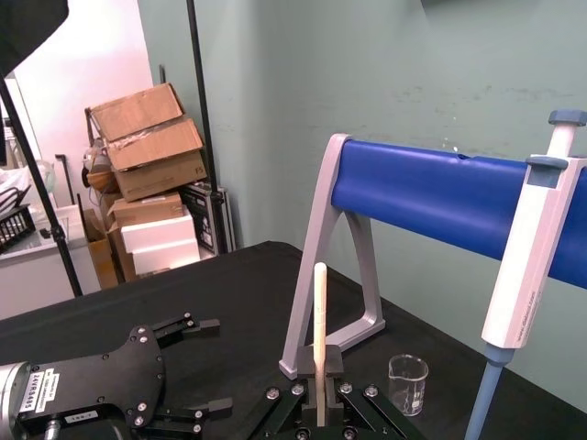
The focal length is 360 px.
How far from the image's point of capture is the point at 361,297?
1.926 ft

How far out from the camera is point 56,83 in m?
2.09

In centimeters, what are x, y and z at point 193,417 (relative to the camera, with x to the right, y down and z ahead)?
(-7.7, 14.3, 26.7)

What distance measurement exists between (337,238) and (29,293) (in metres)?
0.90

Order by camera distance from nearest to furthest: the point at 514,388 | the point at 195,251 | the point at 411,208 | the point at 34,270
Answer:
the point at 411,208, the point at 514,388, the point at 34,270, the point at 195,251

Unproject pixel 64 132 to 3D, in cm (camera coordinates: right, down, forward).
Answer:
(-141.3, -56.8, 217.7)

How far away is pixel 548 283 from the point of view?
621 mm

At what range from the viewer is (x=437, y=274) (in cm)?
79.9

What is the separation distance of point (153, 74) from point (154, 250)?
131.4 centimetres

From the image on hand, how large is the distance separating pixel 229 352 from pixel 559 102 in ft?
2.00

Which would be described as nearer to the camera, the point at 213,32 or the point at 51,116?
the point at 213,32

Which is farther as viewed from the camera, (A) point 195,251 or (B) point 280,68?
(A) point 195,251

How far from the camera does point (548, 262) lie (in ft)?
0.70

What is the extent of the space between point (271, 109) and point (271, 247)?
2.066 ft

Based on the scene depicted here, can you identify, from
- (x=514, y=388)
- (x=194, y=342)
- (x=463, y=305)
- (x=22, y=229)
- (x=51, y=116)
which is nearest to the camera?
(x=514, y=388)

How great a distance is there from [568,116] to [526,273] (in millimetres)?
92

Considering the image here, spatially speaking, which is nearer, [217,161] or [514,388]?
[514,388]

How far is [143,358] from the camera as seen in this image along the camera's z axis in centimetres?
29.5

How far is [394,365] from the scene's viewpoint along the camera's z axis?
1.260ft

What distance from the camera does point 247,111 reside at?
1363mm

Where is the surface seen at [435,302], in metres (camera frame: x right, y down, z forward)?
(0.316, 0.175, 0.823)

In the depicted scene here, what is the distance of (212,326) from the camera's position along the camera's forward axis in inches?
13.17

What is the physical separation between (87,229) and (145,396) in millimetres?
2155
